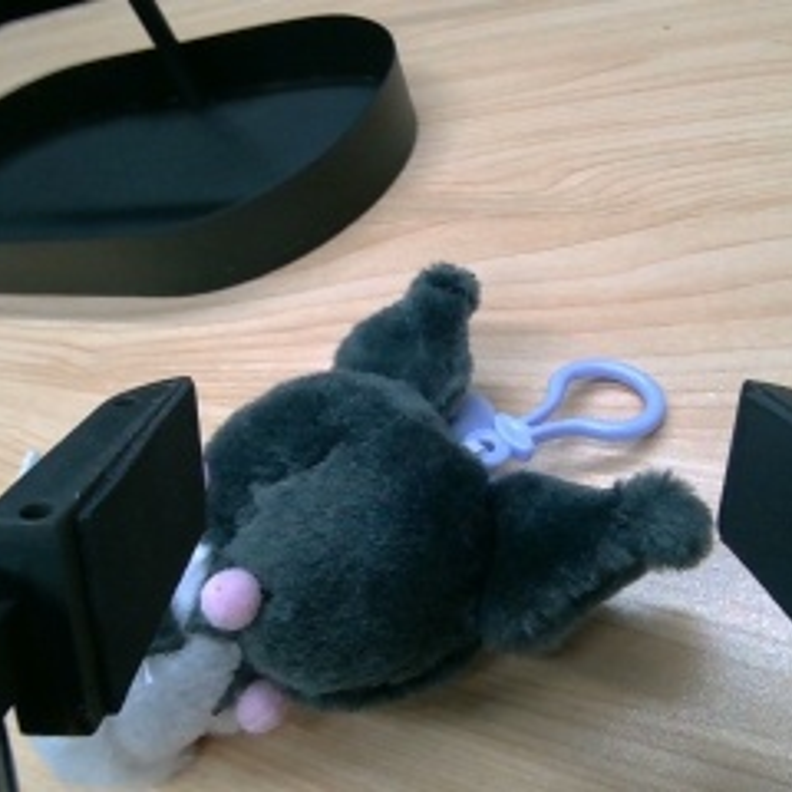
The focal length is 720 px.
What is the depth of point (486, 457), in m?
0.16
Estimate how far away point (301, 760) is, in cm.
14.7
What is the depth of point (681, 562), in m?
0.10
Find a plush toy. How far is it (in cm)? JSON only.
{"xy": [391, 562], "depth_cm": 11.7}
